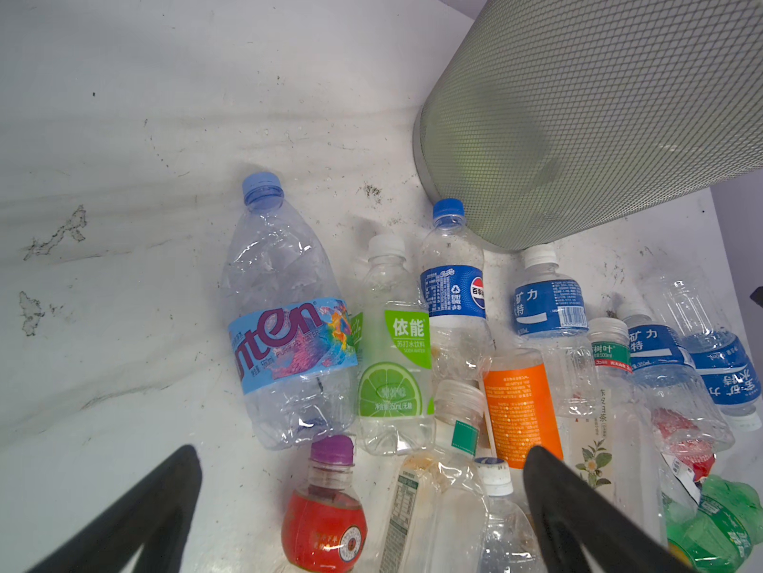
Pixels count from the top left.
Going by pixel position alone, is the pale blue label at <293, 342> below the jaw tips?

No

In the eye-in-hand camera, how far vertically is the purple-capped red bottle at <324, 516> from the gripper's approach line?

Down 12.5 cm

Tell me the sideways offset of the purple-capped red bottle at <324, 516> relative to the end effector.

Left 2.3 cm

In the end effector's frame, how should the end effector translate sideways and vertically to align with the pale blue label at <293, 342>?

Left 4.6 cm, down 4.2 cm

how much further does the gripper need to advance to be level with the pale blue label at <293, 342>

About 11.6 cm

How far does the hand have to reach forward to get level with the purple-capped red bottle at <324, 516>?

About 5.8 cm

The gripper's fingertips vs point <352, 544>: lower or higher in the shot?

Higher

